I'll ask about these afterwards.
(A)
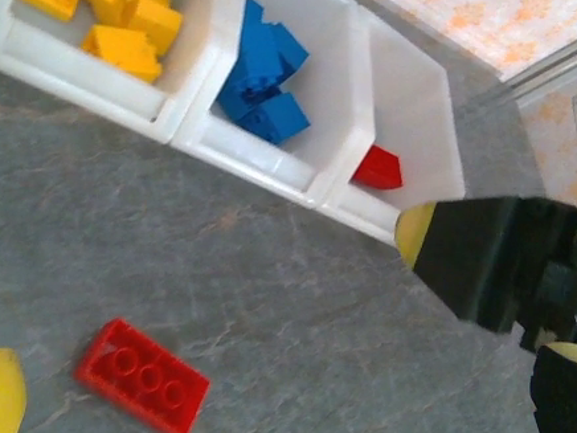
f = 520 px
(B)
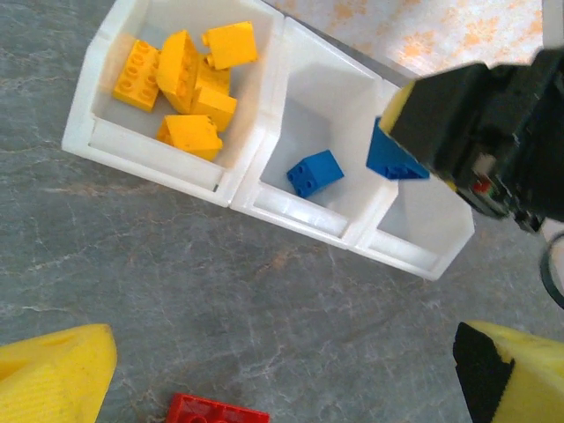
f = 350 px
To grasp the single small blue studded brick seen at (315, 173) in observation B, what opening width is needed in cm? ~3.4 cm
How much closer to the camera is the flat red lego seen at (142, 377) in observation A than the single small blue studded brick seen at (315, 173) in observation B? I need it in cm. 5.7 cm
